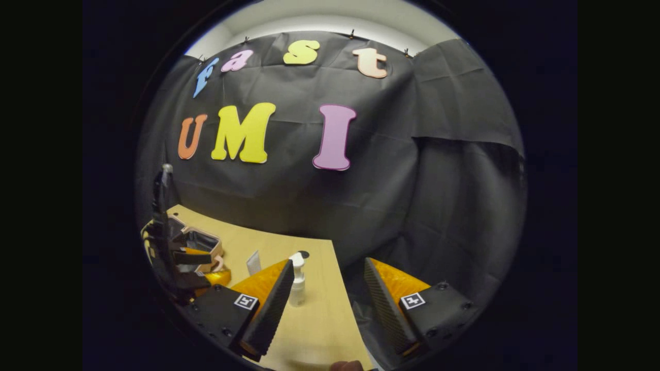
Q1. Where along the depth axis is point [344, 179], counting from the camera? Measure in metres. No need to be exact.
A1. The depth is 0.76 m.

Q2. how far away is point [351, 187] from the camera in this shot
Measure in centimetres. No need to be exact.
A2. The depth is 77 cm.

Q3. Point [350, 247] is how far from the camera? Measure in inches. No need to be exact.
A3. Roughly 34 in from the viewpoint.

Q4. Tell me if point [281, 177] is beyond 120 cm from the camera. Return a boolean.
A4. False

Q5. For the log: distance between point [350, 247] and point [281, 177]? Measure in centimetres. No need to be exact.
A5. Close to 52 cm.

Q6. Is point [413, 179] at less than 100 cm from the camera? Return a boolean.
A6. True

